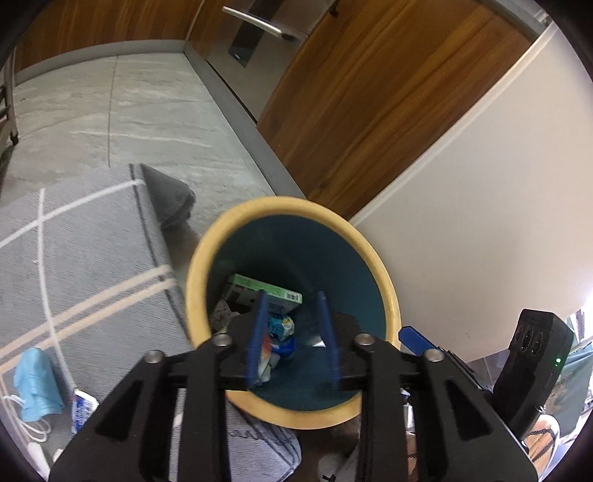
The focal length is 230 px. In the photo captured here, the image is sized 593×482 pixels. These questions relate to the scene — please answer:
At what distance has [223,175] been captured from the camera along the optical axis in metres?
0.605

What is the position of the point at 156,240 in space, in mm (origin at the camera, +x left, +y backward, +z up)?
(139, -202, 3)

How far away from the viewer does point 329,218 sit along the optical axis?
0.984 feet

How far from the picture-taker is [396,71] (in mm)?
299

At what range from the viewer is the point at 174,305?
0.595ft

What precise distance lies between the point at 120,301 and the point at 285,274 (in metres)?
0.278

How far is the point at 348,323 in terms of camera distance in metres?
0.090

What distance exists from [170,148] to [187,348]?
598 millimetres

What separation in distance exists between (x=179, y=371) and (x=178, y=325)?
0.135 metres

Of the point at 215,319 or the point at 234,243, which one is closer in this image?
the point at 234,243

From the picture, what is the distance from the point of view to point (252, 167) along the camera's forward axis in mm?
677

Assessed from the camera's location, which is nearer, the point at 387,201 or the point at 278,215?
the point at 278,215

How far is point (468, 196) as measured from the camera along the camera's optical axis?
211 mm

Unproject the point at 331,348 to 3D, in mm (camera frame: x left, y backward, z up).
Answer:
(-14, -76, -38)

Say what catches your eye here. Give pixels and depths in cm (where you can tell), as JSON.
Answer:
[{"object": "small wrapper", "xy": [82, 406]}, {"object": "crumpled blue-white wrapper", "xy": [280, 327], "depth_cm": 42.2}, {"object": "green box", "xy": [265, 291]}, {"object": "blue face mask", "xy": [35, 386]}]

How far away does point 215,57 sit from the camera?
0.695m

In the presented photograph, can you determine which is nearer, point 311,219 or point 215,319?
point 311,219

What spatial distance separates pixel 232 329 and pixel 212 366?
0.081 feet
